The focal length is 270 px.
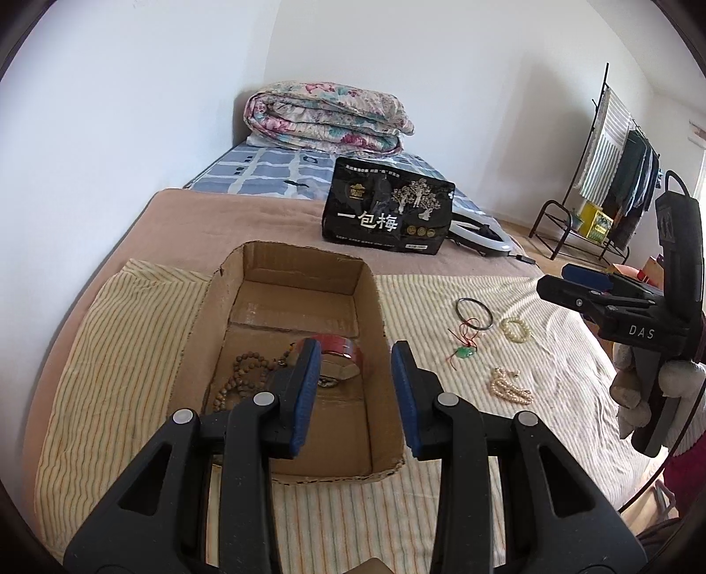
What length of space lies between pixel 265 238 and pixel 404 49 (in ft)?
5.036

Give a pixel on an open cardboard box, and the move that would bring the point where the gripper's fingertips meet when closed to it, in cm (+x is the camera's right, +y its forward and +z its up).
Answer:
[375, 309], offset (2.4, 16.0, 0.2)

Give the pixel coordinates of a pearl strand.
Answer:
(508, 389)

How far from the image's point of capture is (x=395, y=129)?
1.068m

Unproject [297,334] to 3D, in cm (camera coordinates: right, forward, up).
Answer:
(-6.5, 30.3, -6.3)

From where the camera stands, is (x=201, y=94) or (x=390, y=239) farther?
(x=201, y=94)

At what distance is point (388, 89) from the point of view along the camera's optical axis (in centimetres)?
133.4

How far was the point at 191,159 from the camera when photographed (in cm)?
63.3

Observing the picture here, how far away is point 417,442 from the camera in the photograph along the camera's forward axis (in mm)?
65

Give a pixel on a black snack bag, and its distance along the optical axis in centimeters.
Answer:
[388, 212], 48.0 centimeters

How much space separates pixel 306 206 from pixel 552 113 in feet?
7.165

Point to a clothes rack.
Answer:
(618, 177)

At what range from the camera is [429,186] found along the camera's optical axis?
18.54 inches

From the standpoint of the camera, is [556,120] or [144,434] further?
[556,120]

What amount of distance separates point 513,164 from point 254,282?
210.7 cm

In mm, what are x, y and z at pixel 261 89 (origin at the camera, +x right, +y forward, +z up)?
(-371, 861, 763)

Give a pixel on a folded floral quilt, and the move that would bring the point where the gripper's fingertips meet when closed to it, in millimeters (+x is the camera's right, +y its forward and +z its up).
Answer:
[327,117], offset (-113, 880, 720)

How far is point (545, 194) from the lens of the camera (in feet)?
6.109

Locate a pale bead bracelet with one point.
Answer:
[516,329]

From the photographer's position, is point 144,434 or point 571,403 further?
point 571,403

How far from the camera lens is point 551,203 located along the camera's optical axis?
1693 mm

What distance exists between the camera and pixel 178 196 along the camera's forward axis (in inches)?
19.05

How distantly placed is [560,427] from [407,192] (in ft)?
1.512
